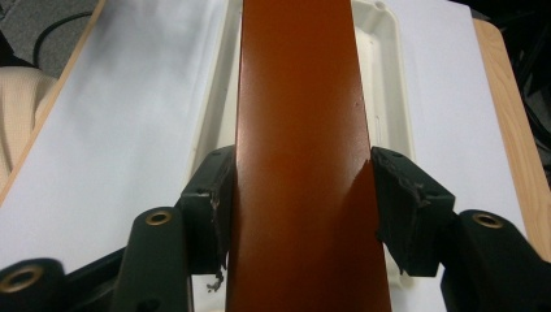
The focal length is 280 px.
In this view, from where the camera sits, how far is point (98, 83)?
0.279m

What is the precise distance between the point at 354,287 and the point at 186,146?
226mm

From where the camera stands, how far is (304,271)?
7.8 centimetres

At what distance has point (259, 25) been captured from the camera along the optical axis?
105 millimetres

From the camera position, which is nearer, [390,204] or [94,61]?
[390,204]

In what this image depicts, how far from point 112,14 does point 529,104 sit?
62.83 inches

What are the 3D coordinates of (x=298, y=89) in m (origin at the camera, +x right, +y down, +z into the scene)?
(0.008, -0.022, 0.095)

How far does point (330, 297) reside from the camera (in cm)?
7.7

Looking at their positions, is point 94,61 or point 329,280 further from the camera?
point 94,61

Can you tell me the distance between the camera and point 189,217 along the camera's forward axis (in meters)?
0.067

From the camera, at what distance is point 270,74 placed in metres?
0.095

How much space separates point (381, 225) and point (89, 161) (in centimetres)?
25.8

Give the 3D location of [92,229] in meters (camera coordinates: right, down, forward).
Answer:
(-0.149, 0.061, 0.230)

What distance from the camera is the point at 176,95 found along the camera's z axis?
290 millimetres

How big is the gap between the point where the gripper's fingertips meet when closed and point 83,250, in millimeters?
207

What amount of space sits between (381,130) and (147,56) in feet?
0.879

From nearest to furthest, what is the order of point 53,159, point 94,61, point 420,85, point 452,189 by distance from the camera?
1. point 53,159
2. point 94,61
3. point 452,189
4. point 420,85

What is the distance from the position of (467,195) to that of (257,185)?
31.6 cm

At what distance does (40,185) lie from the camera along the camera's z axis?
0.772 feet

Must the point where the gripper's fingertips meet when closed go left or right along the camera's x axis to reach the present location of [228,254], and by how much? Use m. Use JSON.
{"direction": "left", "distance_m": 0.023}

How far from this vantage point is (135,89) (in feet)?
0.934

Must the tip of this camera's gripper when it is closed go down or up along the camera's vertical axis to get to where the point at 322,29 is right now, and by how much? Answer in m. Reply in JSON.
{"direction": "up", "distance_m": 0.054}

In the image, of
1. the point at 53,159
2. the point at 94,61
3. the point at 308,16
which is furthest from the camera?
the point at 94,61

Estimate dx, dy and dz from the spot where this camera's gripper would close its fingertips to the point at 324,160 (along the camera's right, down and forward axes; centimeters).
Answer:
(0.6, -0.5, -2.4)

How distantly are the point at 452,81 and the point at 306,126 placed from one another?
375mm

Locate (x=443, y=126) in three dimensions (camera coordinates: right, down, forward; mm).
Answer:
(205, -35, 342)
